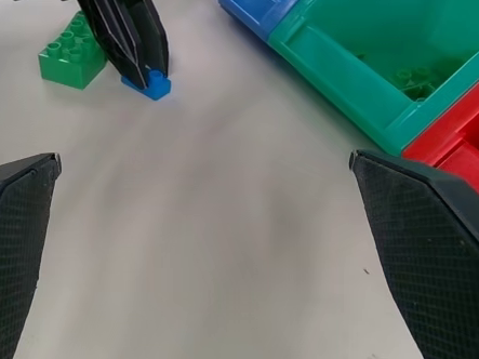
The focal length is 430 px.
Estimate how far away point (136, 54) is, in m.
0.26
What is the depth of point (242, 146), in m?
0.24
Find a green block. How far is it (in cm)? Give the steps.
Pixel: (71, 61)
Endpoints: (52, 81), (93, 37)
Size in pixels = sqrt((93 - 52)**2 + (81 - 37)**2) = 60 px
Physical size ~ 3.8 cm
Distance from the camera = focal length * physical size / size in pixels = 430 * 3.8 / 60 = 27.2 cm
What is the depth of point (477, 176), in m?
0.19
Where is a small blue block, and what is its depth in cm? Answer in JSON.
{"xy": [161, 84], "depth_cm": 26.7}
